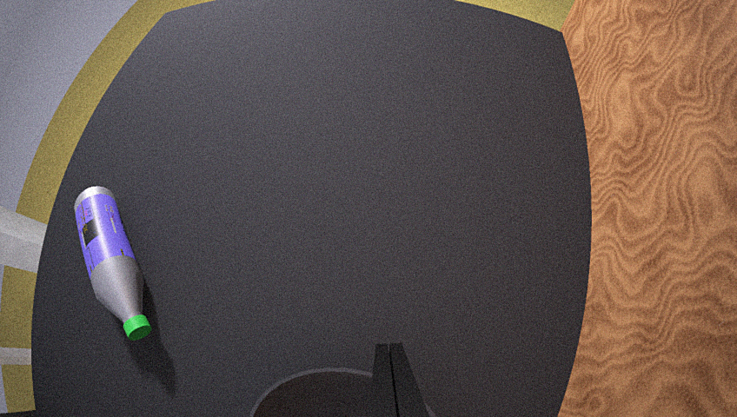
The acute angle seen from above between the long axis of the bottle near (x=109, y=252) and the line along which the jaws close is 47°.
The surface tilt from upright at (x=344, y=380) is 41°.
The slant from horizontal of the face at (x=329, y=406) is 3°.
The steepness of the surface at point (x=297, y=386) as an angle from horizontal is 53°.
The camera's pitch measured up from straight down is 18°.
